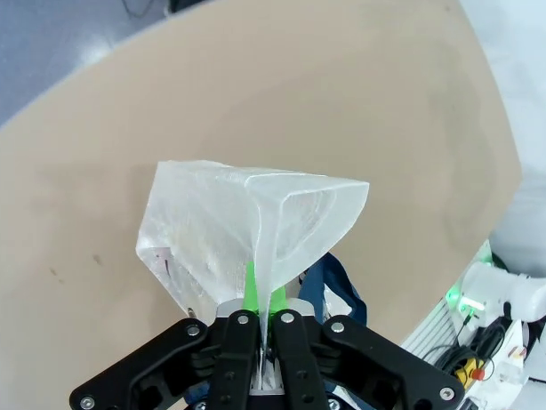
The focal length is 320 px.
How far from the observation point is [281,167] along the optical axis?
1.277 feet

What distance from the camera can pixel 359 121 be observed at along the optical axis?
1.397ft

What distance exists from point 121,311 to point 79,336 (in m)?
0.066

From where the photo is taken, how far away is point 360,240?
1.449 ft

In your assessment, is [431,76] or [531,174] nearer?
[431,76]

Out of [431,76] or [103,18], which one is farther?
[103,18]

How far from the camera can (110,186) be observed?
317 mm

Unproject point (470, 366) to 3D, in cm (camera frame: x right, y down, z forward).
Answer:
(59.6, 48.3, 75.4)

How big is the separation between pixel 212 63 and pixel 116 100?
117 mm

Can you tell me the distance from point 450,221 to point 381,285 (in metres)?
0.188

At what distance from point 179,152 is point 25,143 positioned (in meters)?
0.180

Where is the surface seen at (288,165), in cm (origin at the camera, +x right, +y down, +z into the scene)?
(1.9, -4.8, 39.2)

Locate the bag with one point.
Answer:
(244, 218)

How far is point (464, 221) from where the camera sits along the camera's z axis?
21.24 inches

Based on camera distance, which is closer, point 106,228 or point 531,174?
point 106,228

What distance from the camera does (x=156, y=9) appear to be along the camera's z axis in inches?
43.32

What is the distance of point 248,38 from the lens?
35.6 centimetres

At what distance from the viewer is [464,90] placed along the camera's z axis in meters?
0.520
